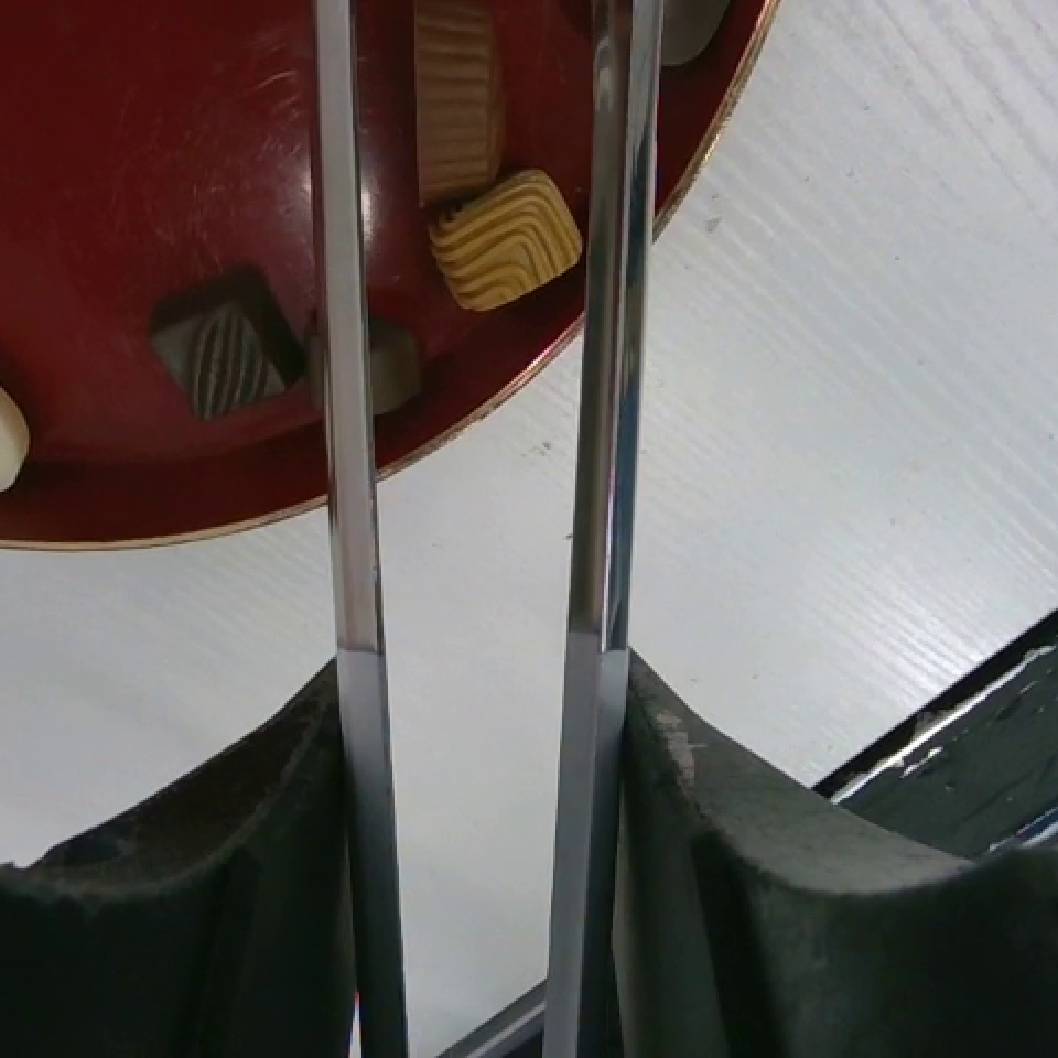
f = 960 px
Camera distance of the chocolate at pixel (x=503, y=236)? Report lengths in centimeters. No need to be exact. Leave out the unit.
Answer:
18
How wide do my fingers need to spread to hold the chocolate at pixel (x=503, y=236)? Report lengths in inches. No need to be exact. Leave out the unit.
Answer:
1
